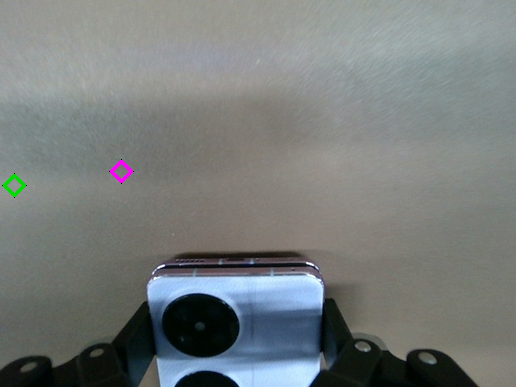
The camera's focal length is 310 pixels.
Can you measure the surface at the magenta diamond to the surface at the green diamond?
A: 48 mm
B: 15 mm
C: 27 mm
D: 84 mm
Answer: A
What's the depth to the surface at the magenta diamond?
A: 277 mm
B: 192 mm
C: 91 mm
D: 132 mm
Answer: D
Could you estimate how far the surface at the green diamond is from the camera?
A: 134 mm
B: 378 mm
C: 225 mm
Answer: A
